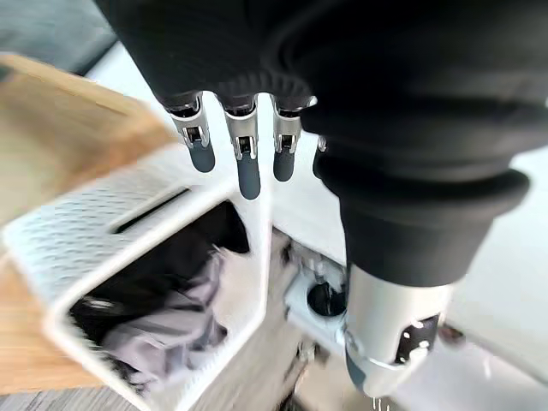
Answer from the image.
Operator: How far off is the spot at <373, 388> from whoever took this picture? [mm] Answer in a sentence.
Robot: Along the camera's viewing axis, the spot at <373, 388> is 137 mm out.
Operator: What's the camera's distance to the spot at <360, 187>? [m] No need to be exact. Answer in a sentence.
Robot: In camera coordinates, the spot at <360, 187> has a depth of 0.07 m.
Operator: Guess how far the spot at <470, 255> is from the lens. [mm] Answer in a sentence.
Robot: The camera is separated from the spot at <470, 255> by 84 mm.
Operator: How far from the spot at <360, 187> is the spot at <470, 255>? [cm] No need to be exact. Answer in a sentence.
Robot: The vector from the spot at <470, 255> to the spot at <360, 187> has a length of 4 cm.
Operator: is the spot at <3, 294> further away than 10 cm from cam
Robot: Yes
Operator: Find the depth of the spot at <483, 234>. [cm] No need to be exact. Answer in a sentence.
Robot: In this image, the depth of the spot at <483, 234> is roughly 8 cm.
